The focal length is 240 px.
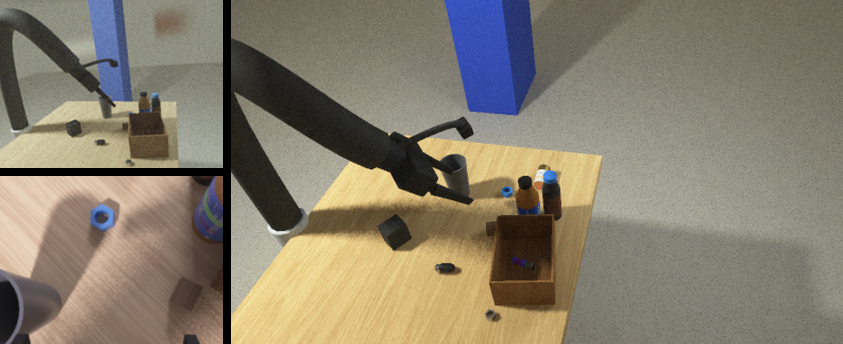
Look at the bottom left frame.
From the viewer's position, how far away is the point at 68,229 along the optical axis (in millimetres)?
287

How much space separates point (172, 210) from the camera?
27.2cm

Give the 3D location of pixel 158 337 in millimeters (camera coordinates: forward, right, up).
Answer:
(256, 51, -85)

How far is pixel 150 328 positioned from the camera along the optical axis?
25.8cm

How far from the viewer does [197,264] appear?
0.260 m

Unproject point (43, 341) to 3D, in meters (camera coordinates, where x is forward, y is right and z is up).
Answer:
(0.273, -0.077, -0.093)

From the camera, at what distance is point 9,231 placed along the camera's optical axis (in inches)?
11.70

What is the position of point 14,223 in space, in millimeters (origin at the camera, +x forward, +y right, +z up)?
(298, -119, 44)

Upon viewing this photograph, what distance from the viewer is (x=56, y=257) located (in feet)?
0.933

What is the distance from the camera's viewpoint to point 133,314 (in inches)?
10.35

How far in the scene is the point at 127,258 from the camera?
272 mm

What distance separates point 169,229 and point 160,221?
0.014 m

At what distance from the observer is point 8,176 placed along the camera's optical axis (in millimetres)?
308
